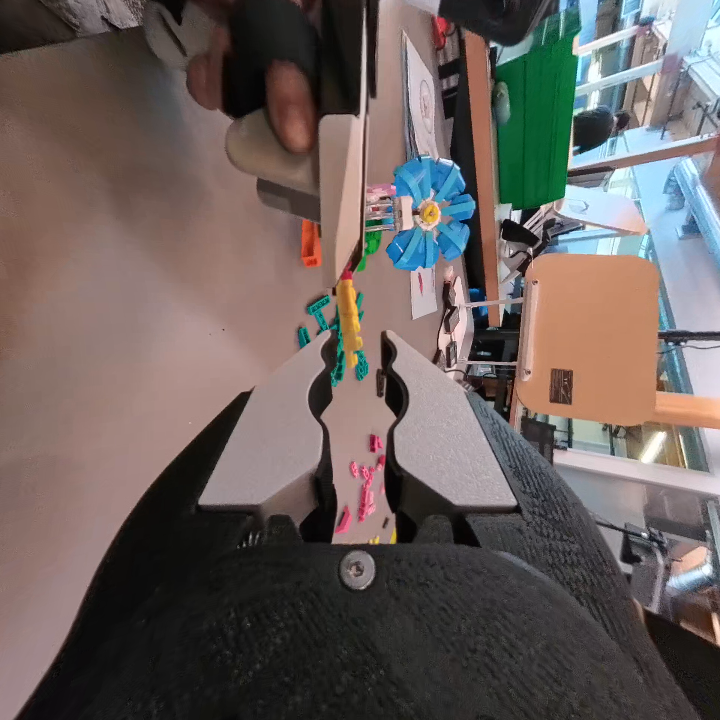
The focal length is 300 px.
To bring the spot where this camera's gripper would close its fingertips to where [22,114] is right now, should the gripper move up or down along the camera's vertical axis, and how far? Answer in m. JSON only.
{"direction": "up", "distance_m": 0.087}

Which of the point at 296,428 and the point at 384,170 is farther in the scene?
the point at 384,170

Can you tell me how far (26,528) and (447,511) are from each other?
7.24 inches

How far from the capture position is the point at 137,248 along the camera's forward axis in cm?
16.2

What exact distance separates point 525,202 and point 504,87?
0.248 metres

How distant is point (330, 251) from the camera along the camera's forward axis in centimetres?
13.1

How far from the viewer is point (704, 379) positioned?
11.659 ft

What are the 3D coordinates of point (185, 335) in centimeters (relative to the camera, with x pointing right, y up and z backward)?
(-10.8, 1.5, -18.6)

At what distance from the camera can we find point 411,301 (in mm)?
494

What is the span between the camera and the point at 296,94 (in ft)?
0.380

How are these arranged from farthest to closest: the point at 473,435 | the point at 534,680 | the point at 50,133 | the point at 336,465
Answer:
the point at 336,465
the point at 50,133
the point at 473,435
the point at 534,680

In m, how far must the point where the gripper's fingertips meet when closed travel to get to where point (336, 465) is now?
0.230

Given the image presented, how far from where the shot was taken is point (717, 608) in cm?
260.5

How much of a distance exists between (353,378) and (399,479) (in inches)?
11.44

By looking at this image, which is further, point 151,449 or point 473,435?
point 151,449

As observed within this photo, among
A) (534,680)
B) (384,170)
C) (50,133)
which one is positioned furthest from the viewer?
(384,170)

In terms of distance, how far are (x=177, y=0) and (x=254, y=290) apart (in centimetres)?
14.4

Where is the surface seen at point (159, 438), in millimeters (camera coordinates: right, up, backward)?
(-118, -46, -178)

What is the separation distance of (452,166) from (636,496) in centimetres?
435.7

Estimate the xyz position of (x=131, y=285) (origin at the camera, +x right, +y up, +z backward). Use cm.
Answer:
(-12.2, 4.0, -16.0)

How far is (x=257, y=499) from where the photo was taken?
2.55 inches

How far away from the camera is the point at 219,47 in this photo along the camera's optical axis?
5.01 inches

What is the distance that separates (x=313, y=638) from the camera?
0.141 feet

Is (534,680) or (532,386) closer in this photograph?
(534,680)

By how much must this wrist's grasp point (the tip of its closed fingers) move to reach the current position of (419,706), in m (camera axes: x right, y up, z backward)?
(0.008, -0.057, 0.116)

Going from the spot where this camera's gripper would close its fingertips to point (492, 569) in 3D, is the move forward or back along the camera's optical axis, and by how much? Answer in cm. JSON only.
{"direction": "back", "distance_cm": 10.3}

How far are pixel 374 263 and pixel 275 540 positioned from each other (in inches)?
14.26
